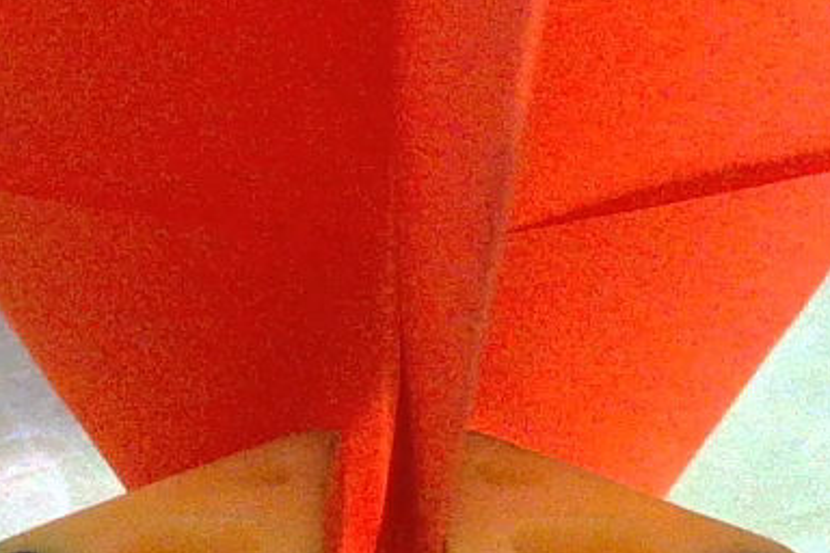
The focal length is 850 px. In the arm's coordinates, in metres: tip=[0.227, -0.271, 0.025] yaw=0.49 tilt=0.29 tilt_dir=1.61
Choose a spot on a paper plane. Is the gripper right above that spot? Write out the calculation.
Paper plane: pixel (225, 27)
Spot straight below the gripper: (383, 407)
Gap right in the image ≈ -0.016 m
Gap up in the image ≈ 0.044 m
Image right, in the arm's axes = (cos(yaw), sin(yaw)) = (cos(0.49), sin(0.49)) = (0.882, 0.471)
Image up, in the arm's axes = (-sin(yaw), cos(yaw)) = (-0.471, 0.882)
Move = gap right * image right + gap up * image up = -0.016 * (0.882, 0.471) + 0.044 * (-0.471, 0.882) = (-0.035, 0.031) m
New position = tip + move = (0.227, -0.271) + (-0.035, 0.031) = (0.192, -0.240) m
Distance to move = sqrt((-0.035)^2 + 0.031^2) = 0.047 m
Lined up (within 0.02 m)? 0.047 >= 0.02, so no
